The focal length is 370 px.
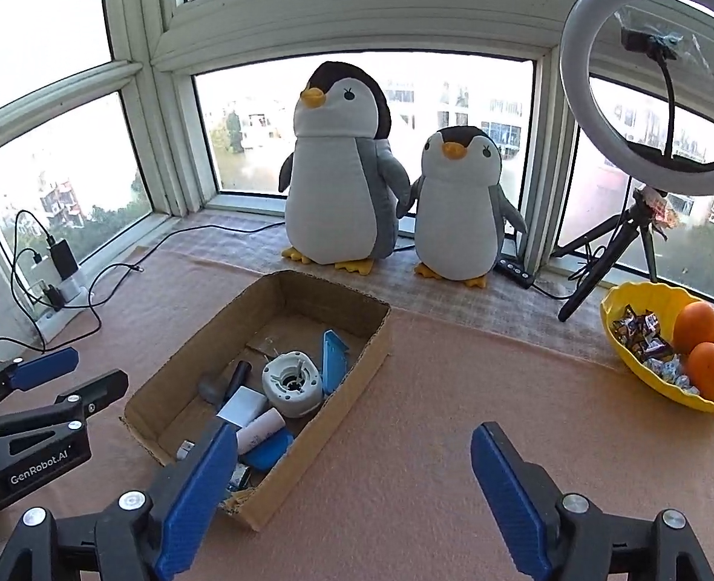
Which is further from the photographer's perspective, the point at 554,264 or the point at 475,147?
the point at 554,264

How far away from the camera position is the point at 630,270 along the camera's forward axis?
1.602 ft

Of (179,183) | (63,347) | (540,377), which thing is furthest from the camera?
(179,183)

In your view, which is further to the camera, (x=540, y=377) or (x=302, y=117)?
(x=302, y=117)

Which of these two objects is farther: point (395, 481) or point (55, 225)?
point (55, 225)

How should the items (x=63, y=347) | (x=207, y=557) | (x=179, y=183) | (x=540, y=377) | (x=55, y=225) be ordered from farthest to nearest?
(x=179, y=183) → (x=55, y=225) → (x=63, y=347) → (x=540, y=377) → (x=207, y=557)

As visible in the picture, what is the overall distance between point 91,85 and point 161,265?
391 mm

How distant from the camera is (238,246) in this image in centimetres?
64.5

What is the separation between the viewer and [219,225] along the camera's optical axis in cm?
72.6

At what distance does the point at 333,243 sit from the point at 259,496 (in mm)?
377

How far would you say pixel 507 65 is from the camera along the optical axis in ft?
1.37

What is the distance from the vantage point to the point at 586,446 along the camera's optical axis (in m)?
0.30

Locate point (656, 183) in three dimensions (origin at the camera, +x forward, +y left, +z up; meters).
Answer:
(0.301, -0.329, 0.127)

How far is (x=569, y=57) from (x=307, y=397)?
404mm

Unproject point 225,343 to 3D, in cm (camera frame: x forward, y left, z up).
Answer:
(41.0, 15.2, -6.0)

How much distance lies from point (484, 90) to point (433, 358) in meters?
0.38

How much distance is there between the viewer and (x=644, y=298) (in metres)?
0.42

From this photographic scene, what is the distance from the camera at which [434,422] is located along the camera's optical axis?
0.35 m

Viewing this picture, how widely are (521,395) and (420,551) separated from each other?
197 mm

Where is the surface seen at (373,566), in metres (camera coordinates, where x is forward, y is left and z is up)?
(0.237, -0.014, -0.217)

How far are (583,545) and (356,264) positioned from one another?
0.52 meters

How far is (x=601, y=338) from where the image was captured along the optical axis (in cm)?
41.7

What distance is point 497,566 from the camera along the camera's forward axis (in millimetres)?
225
